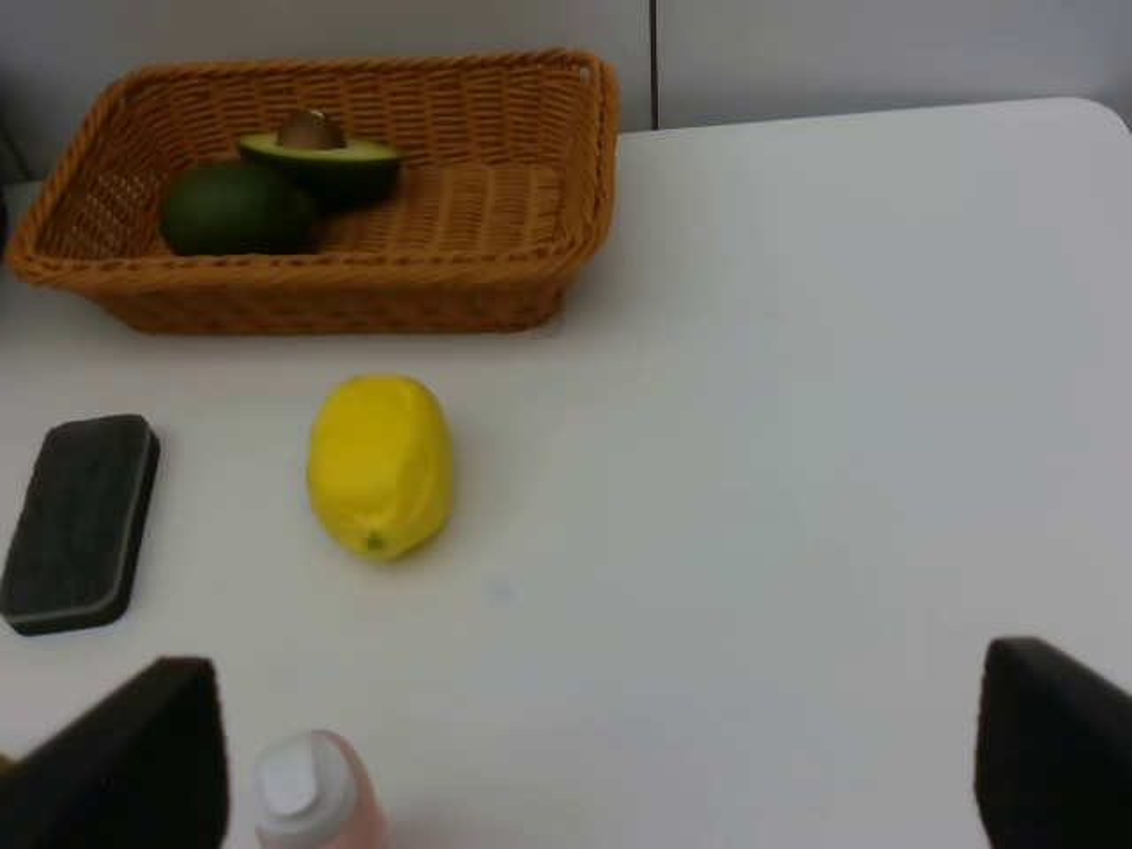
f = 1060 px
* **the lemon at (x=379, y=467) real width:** 5.8cm
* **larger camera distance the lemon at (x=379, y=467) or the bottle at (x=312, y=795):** the lemon
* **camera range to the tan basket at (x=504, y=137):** 62.4cm
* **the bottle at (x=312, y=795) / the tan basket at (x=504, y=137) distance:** 43.9cm
